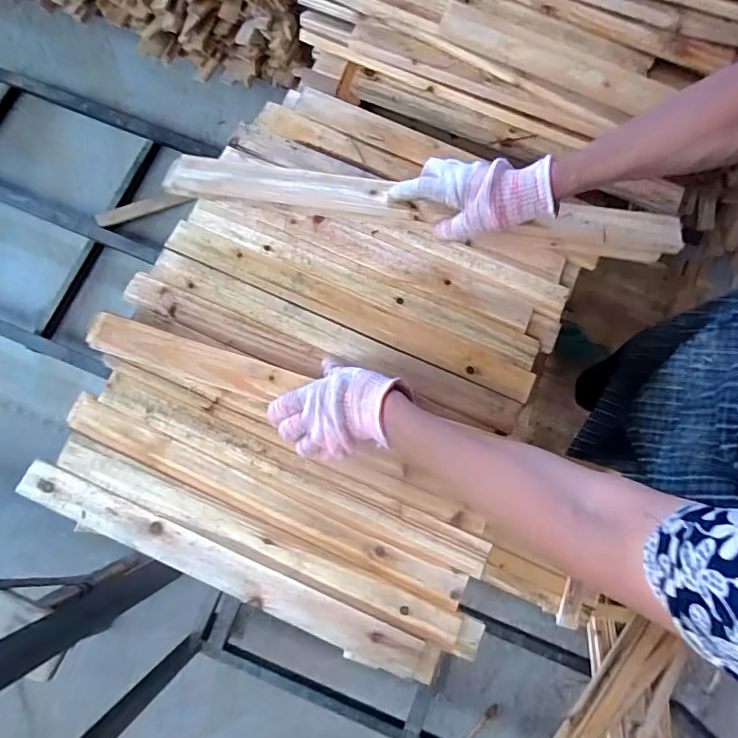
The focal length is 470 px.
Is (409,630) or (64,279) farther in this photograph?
(64,279)

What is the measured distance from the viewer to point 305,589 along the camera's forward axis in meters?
0.54

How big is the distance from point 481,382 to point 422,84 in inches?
17.06

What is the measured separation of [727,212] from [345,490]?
1.51 meters

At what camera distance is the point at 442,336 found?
59.8 cm

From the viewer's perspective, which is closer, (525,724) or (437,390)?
(437,390)

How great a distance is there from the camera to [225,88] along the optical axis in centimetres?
191.5

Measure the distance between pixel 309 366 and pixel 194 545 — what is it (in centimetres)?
24.3

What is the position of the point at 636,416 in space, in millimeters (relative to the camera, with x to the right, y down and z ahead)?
(380, 68, 656)

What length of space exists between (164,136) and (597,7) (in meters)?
1.82

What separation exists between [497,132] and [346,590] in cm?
63.8

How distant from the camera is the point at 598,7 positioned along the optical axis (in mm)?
550

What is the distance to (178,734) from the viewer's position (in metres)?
1.71

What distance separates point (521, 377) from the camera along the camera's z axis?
23.01 inches

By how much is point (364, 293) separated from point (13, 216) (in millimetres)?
1961

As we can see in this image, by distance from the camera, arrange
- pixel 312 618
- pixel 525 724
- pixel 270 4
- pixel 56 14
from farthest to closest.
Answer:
1. pixel 56 14
2. pixel 525 724
3. pixel 270 4
4. pixel 312 618

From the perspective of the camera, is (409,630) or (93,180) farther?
(93,180)

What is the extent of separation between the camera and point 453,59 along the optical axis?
2.112 ft

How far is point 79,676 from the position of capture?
1674 mm

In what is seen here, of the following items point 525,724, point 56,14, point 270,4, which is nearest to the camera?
point 270,4

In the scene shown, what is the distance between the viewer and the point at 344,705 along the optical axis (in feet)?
5.03

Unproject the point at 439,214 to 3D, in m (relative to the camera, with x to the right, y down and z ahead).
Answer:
(0.082, -0.177, 0.538)

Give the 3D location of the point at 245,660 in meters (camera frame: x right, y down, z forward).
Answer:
(-0.389, 0.924, 1.546)
